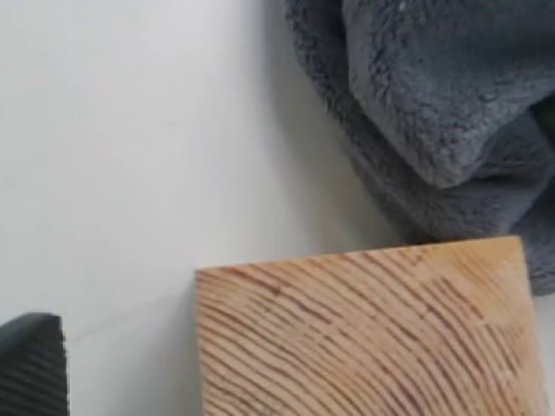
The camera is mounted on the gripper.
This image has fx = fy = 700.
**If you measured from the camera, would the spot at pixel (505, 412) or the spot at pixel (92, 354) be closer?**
the spot at pixel (505, 412)

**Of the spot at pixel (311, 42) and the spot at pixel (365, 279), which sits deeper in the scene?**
the spot at pixel (311, 42)

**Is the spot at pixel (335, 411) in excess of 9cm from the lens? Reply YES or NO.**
YES

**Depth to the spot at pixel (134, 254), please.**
approximately 23.5cm

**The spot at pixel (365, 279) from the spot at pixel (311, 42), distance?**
approximately 8.9cm

